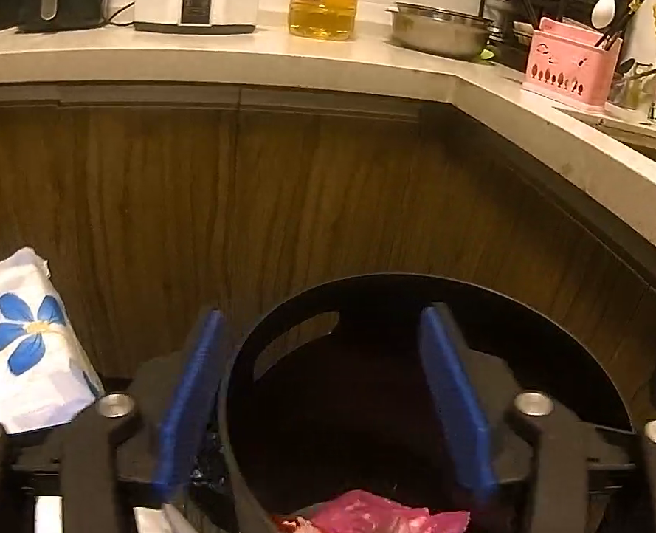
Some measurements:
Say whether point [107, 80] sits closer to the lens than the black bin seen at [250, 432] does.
No

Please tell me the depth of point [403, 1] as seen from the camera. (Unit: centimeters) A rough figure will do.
110 cm

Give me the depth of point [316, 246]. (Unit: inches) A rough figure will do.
33 in

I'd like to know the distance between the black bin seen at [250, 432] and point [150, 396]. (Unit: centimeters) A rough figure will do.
21 cm

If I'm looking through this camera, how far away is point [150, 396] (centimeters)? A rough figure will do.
9 cm

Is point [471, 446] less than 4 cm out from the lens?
No

